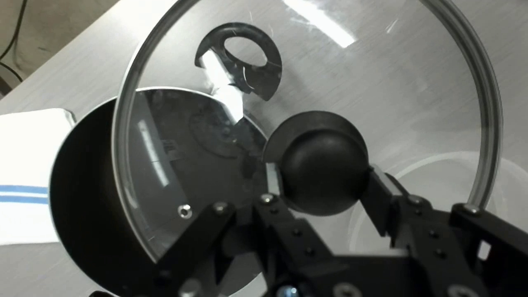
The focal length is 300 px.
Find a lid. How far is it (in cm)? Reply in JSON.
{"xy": [374, 62], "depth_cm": 38.6}
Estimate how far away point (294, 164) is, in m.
0.143
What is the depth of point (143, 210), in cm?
19.8
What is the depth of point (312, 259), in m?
0.086
